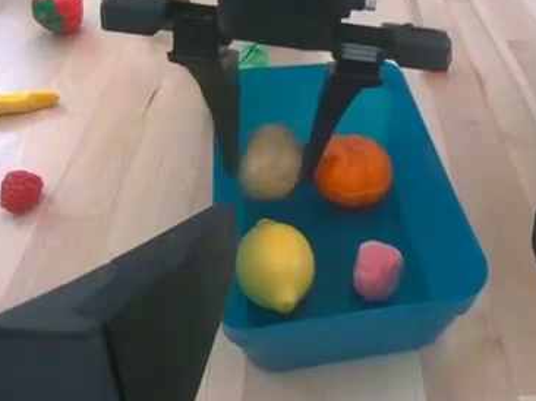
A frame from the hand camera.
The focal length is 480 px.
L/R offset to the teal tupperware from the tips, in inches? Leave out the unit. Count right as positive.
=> 1.8
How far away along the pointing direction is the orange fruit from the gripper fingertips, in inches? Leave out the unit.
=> 7.3
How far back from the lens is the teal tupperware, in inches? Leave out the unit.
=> 10.9
